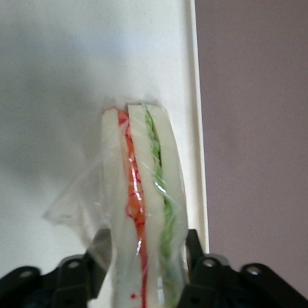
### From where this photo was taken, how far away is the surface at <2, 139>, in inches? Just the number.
7.2

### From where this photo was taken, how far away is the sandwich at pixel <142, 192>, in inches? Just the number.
5.6

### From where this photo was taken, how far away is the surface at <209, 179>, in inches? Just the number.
8.4

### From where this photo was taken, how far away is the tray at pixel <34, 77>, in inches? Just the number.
7.0

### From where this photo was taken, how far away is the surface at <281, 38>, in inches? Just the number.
7.6

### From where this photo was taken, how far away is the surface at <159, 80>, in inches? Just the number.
7.4

